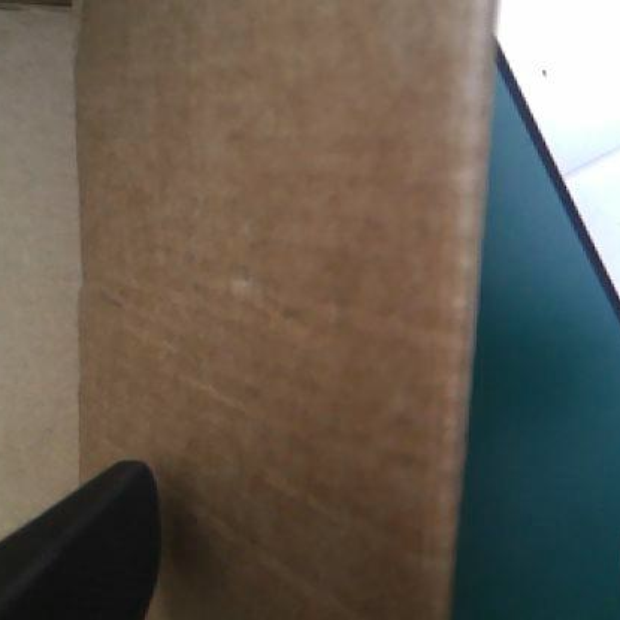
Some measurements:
Estimate the straight-line distance from the gripper tips to the teal-green cover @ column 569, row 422. Say it as you would aloud.
Answer: three inches
